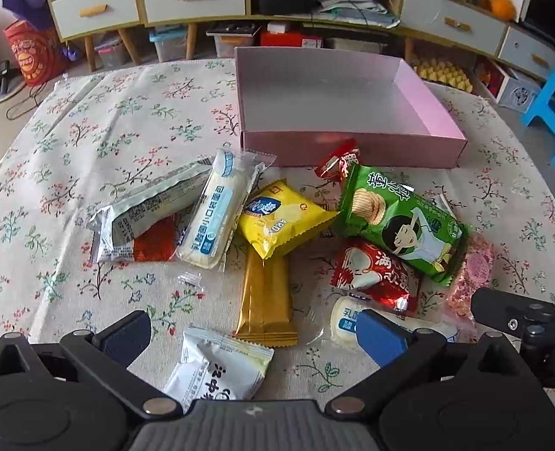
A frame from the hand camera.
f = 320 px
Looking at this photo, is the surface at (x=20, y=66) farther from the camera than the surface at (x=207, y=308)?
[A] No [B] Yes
B
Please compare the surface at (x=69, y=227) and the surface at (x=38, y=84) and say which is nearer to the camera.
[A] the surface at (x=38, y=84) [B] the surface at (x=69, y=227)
B
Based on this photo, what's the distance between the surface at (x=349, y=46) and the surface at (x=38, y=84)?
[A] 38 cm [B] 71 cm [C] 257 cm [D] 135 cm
D
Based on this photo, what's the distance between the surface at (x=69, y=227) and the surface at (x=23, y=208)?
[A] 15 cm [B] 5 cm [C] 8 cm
C
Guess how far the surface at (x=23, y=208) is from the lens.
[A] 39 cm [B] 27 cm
B
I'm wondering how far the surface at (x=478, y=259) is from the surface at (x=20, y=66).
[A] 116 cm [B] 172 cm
B
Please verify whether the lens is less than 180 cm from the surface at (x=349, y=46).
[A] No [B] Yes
B
